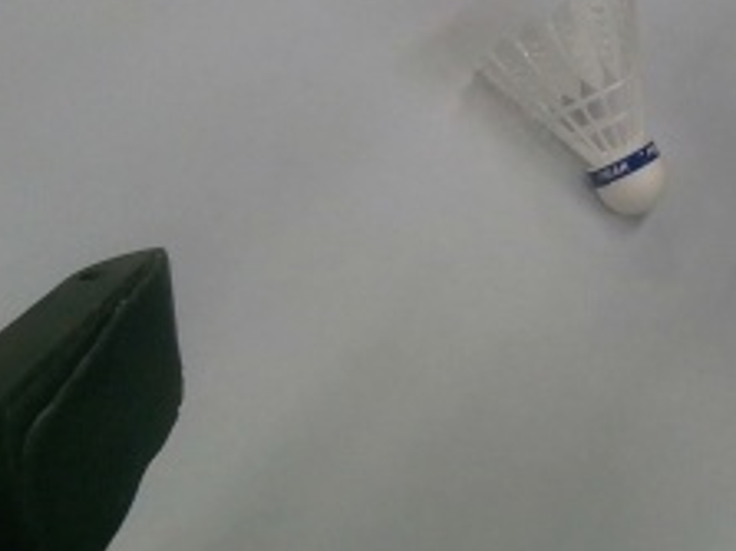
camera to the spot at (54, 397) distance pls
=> Roughly 6.4 cm
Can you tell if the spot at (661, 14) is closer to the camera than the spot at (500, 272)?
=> No
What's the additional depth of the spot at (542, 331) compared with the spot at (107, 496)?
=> Roughly 16.7 cm
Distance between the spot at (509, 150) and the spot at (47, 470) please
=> Roughly 22.4 cm
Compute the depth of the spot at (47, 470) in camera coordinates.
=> Roughly 6.5 cm
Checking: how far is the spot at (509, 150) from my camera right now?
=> Roughly 26.3 cm
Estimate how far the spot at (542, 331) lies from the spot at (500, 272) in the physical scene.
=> Roughly 2.5 cm
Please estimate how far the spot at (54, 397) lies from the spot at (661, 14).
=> Roughly 32.3 cm
